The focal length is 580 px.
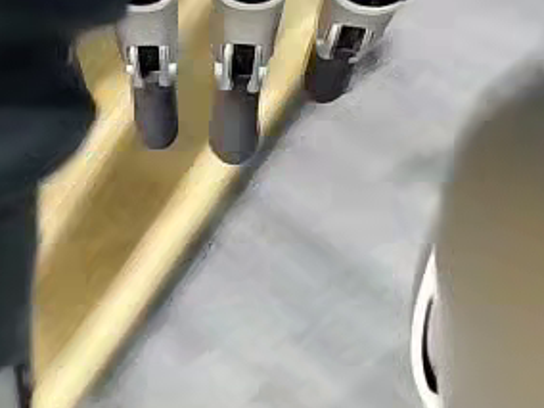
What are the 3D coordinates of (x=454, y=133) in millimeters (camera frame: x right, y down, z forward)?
(174, -70, 588)

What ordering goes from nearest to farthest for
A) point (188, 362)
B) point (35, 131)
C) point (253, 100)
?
point (35, 131)
point (253, 100)
point (188, 362)

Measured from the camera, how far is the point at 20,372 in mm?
65

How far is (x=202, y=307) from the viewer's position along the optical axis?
2.126 ft

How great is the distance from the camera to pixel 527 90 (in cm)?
18.1

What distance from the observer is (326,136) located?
0.633 m

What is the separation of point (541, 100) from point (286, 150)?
1.564ft

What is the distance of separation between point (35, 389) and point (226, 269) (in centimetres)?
23.7

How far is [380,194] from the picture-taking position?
1.977 ft

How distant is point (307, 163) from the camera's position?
24.99 inches

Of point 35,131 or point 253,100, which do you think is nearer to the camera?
point 35,131

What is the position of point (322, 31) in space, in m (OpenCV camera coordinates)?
(0.013, -0.046, 0.154)

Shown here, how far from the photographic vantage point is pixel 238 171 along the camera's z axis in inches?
26.02

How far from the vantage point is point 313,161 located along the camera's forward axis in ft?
2.079

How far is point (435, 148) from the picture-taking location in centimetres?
59.1

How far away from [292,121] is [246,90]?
0.494 meters

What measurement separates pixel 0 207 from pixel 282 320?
1.887 ft

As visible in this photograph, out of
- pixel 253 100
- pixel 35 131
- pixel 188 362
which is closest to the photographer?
pixel 35 131

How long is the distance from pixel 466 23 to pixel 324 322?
13.03 inches

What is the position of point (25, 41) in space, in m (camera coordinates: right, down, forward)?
(-0.021, -0.014, 0.047)

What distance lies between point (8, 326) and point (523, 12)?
2.031 ft
